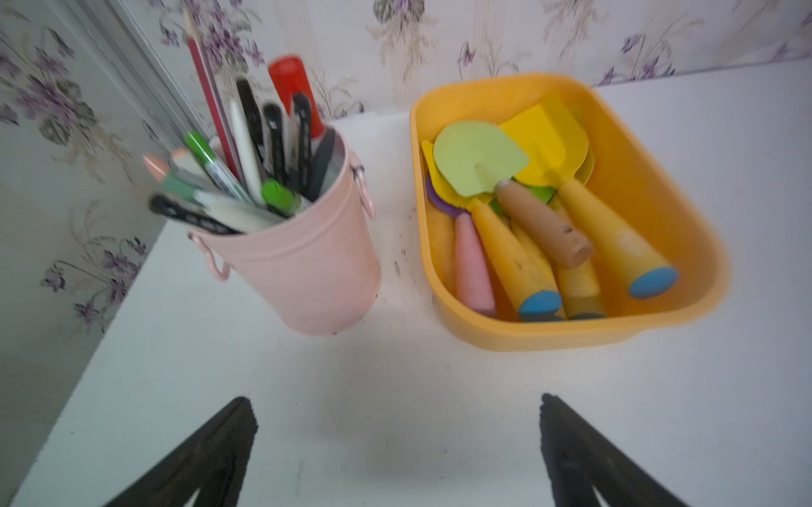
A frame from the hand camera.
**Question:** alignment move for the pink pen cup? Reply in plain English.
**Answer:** About 2in left and 0in up.

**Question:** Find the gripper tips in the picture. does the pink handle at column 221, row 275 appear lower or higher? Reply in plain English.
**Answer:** In the picture, the pink handle at column 221, row 275 appears higher than the gripper tips.

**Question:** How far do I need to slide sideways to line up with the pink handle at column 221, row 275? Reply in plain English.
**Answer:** Close to 4in left.

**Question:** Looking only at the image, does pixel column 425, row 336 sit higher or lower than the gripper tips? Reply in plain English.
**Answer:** In the image, pixel column 425, row 336 appears higher than the gripper tips.

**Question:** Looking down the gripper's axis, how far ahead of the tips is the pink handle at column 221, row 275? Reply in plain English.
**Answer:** Roughly 3in.

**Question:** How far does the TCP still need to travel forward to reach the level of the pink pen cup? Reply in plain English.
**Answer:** It's 3in.

